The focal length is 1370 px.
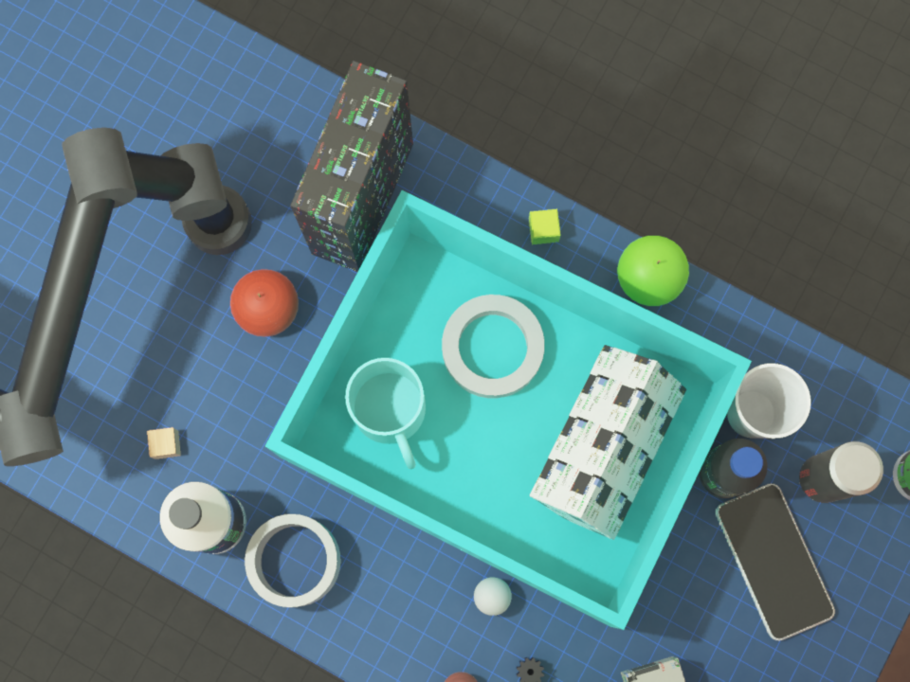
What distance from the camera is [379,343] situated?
1519 mm

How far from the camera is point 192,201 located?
1.36 metres

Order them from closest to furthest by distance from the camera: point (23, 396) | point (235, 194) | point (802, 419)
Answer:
point (23, 396) → point (802, 419) → point (235, 194)

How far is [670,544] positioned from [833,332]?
2.960 feet

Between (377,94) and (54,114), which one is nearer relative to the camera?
(377,94)

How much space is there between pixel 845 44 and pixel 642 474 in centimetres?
120.9

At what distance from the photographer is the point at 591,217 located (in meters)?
1.55

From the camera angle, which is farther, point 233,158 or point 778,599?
point 233,158

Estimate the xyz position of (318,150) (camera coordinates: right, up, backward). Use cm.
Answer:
(-13.4, 18.9, -135.5)

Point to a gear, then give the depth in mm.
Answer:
(526,667), 1437 mm

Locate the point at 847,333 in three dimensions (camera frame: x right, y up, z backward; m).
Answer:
(0.647, 0.012, -2.260)

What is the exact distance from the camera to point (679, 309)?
152.8 cm

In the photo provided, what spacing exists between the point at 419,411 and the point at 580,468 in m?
0.18

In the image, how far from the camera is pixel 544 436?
1.50m

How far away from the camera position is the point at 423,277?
1533mm

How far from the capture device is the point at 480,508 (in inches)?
58.52

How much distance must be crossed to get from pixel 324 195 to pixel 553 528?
1.438ft

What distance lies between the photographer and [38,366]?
4.204 feet
